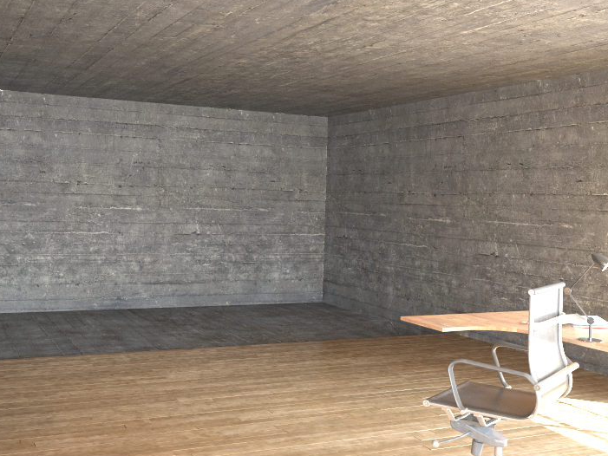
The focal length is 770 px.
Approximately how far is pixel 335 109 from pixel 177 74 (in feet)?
9.71

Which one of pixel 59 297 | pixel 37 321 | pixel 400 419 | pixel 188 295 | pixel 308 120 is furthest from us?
pixel 308 120

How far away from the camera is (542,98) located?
6957 millimetres

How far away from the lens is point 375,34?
5.24 metres

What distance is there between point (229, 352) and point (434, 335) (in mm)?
2292

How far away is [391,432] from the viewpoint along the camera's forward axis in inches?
182

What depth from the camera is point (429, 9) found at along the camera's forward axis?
4.53 m

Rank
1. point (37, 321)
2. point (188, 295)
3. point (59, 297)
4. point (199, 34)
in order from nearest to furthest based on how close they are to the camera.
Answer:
point (199, 34), point (37, 321), point (59, 297), point (188, 295)

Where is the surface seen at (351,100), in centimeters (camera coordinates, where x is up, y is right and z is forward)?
(148, 56, 887)

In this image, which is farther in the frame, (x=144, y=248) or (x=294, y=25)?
(x=144, y=248)

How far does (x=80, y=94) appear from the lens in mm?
8950

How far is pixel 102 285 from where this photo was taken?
9454 mm

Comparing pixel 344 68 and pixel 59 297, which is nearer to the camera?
pixel 344 68

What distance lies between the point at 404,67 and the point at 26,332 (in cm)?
459

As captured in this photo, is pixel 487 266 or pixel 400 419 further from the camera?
pixel 487 266

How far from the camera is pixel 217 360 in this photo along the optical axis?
642cm

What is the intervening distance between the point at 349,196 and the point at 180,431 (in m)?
6.03

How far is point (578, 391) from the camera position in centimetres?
577

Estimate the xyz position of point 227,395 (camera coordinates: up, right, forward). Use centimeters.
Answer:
(-114, -52, 530)

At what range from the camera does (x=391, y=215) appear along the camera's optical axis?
9.22 meters

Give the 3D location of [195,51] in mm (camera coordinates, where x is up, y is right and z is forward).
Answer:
(1421, -874, 6072)

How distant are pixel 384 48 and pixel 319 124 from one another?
4.95 meters

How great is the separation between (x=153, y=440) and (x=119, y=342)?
10.7ft
